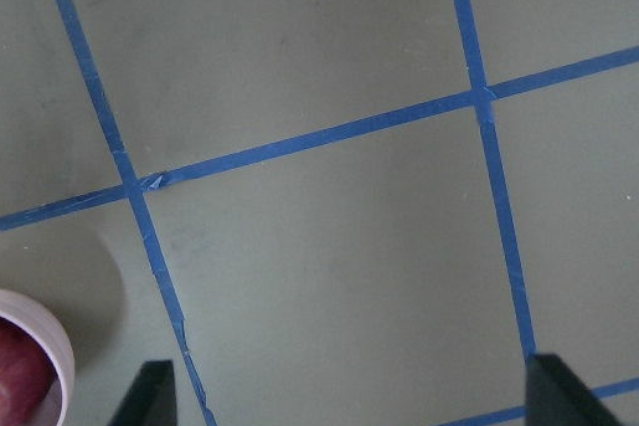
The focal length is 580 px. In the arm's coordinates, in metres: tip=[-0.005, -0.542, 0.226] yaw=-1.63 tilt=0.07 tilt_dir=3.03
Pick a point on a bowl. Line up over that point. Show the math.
Bowl: at (30, 328)
Going straight down, the gripper lands at: (325, 191)
Gap right in the picture: about -0.183 m
Gap up in the picture: about -0.071 m
Picture right, in the arm's axes = (cos(yaw), sin(yaw)) = (cos(-1.63), sin(-1.63)) = (-0.059, -0.998)
Picture up, in the arm's axes = (-sin(yaw), cos(yaw)) = (0.998, -0.059)
Move = gap right * picture right + gap up * picture up = -0.183 * (-0.059, -0.998) + (-0.071) * (0.998, -0.059) = (-0.060, 0.187) m
New position = tip + move = (-0.005, -0.542) + (-0.060, 0.187) = (-0.065, -0.355) m
Length of the move = sqrt((-0.060)^2 + 0.187^2) = 0.196 m
Lined up before moving (within 0.02 m)? 0.196 >= 0.02, so no
